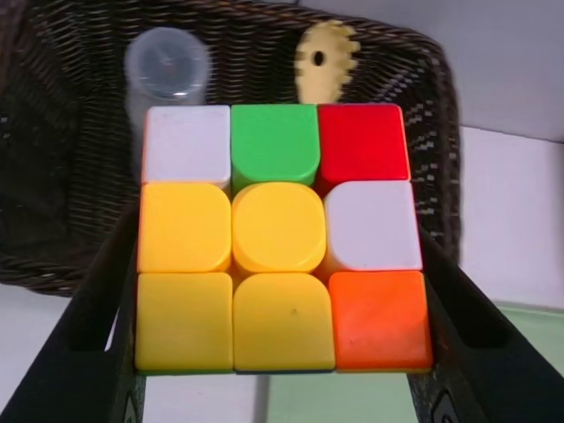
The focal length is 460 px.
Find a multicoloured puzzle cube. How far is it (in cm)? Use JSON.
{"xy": [281, 284], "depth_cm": 9.6}
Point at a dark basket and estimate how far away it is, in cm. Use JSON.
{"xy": [47, 186], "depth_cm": 32.3}
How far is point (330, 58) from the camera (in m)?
0.30
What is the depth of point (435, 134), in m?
0.30
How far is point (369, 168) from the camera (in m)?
0.10
